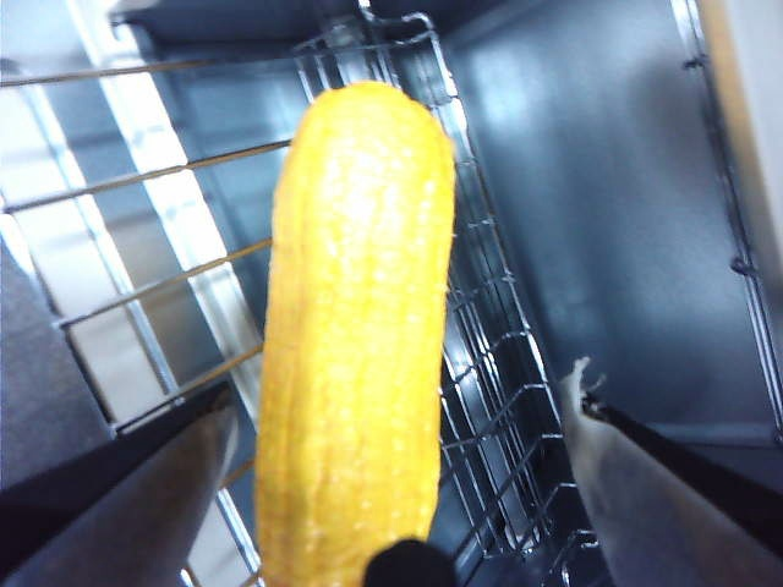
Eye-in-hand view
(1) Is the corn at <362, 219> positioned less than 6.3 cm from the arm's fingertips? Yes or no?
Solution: Yes
